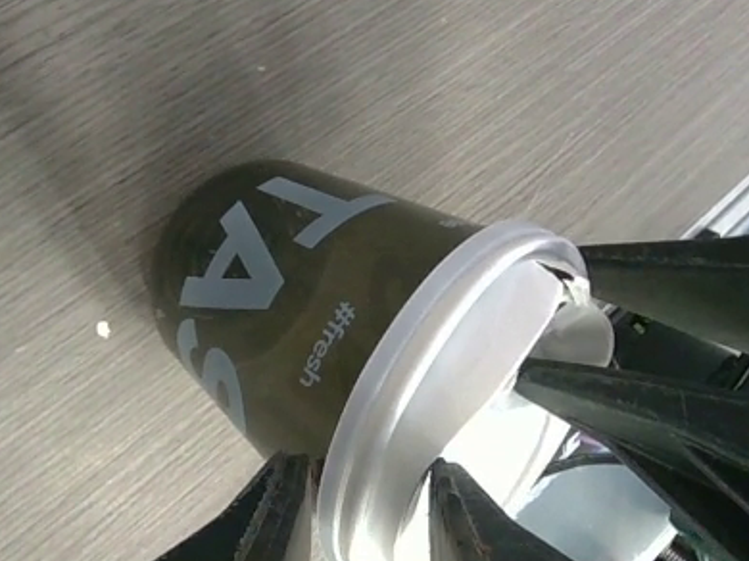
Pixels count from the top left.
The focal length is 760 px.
how far ahead along the gripper direction is the cup at 358,323
Measure in centimeters. Number only. 2.3
